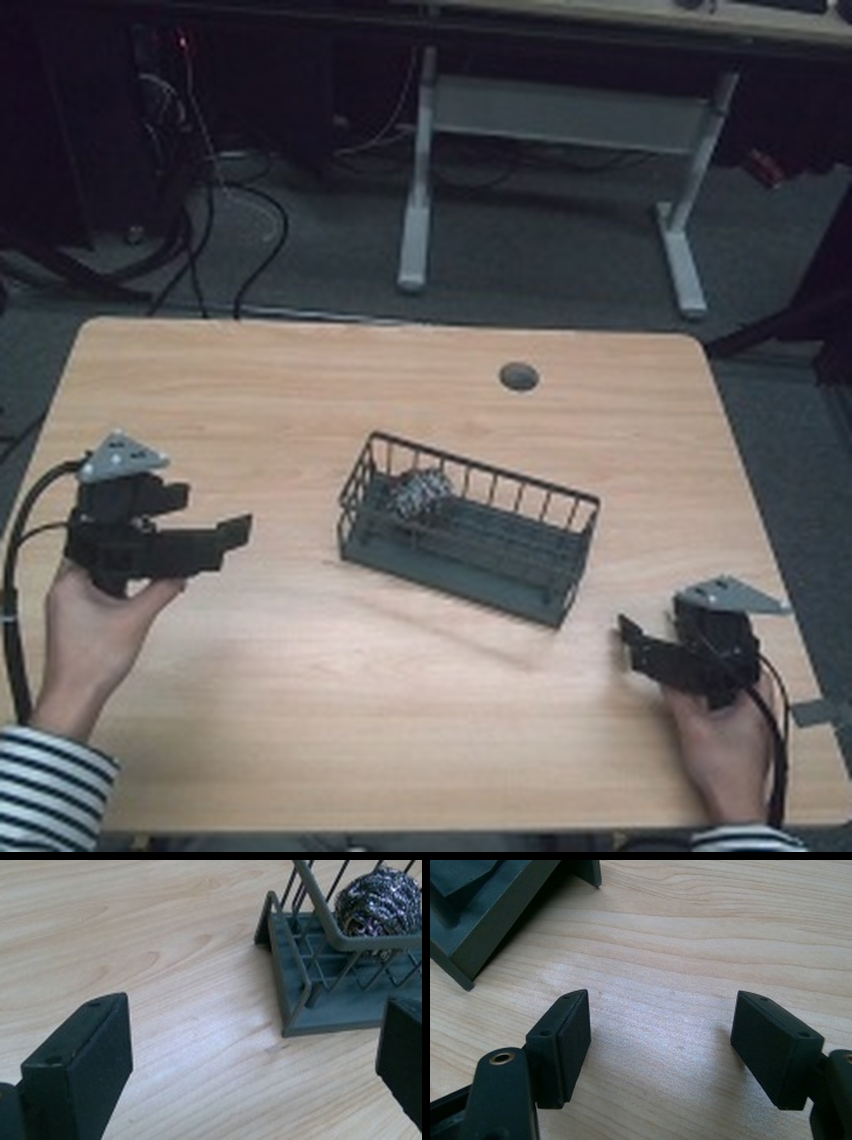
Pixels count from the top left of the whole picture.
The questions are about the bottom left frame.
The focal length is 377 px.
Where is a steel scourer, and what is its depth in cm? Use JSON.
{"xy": [377, 899], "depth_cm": 23.3}
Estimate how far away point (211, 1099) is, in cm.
24.1
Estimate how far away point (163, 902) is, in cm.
33.5
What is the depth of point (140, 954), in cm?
29.7
